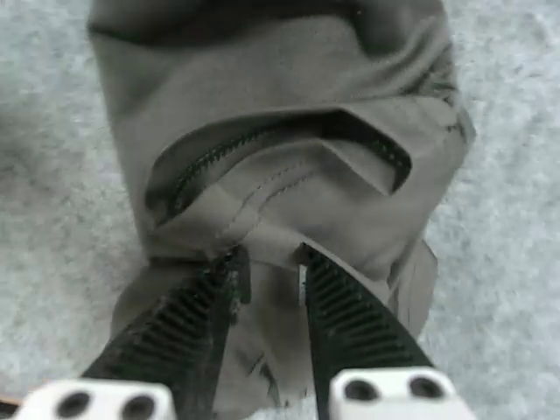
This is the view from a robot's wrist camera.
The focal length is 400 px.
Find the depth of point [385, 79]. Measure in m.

0.135 meters.

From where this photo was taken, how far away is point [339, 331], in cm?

9.5 centimeters.

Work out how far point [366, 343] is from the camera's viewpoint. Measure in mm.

90 millimeters.

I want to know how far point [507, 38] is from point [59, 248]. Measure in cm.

19.7 centimeters.

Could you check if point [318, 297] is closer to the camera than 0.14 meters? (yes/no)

Yes.

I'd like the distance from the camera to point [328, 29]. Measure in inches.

5.2 inches.

